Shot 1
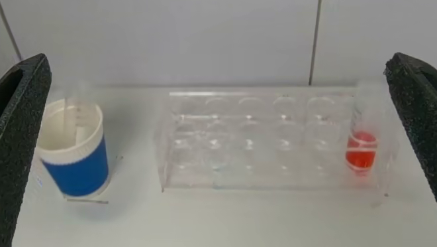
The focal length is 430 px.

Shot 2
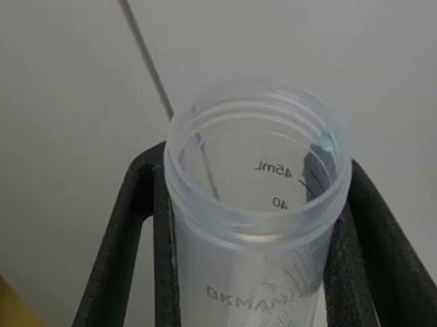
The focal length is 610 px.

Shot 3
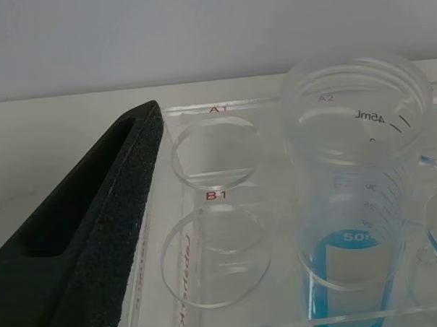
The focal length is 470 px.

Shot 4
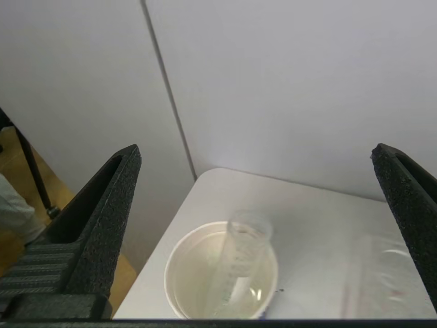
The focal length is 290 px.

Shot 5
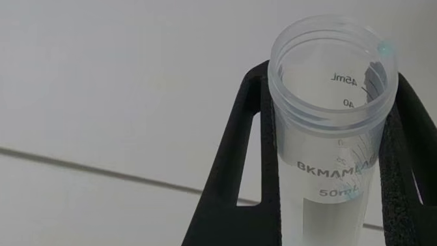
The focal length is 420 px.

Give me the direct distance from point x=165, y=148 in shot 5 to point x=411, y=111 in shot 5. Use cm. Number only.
24.0

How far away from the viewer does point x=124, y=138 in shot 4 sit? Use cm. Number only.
47.4

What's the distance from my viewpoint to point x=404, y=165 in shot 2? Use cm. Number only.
38.4

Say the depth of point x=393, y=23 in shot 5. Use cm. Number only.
30.4

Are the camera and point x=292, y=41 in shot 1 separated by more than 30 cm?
Yes.

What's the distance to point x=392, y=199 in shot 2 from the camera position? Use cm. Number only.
40.8

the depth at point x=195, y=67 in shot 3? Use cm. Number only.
28.4

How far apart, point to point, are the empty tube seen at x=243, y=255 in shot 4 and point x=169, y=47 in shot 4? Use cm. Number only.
21.7

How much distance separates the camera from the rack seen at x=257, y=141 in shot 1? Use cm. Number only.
47.7

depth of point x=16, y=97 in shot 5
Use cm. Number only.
30.5

